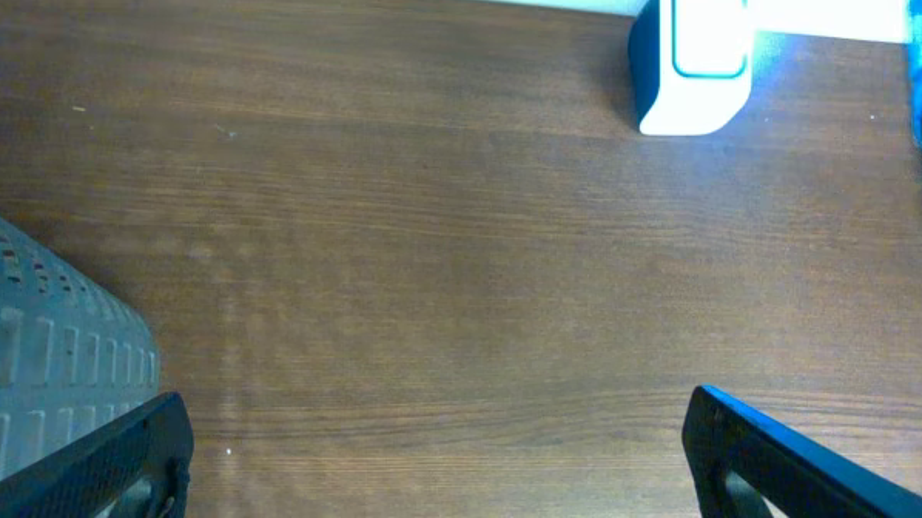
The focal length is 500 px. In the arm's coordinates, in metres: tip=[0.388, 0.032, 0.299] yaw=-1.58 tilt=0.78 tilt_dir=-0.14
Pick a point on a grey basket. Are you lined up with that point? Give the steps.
Grey basket: pixel (50, 347)
Spot straight below the gripper: (387, 406)
Offset right in the picture ≈ -0.143 m
Offset up in the picture ≈ 0.023 m
Picture right, in the arm's axes = (cos(yaw), sin(yaw)) = (cos(-1.58), sin(-1.58)) = (-0.009, -1.000)
Picture up, in the arm's axes = (-sin(yaw), cos(yaw)) = (1.000, -0.009)
Move = offset right * picture right + offset up * picture up = -0.143 * (-0.009, -1.000) + 0.023 * (1.000, -0.009) = (0.024, 0.143) m
Target = tip + move = (0.388, 0.032) + (0.024, 0.143) = (0.412, 0.175) m
Length of the move = sqrt(0.024^2 + 0.143^2) = 0.145 m
Lined up (within 0.02 m)? 0.145 >= 0.02, so no
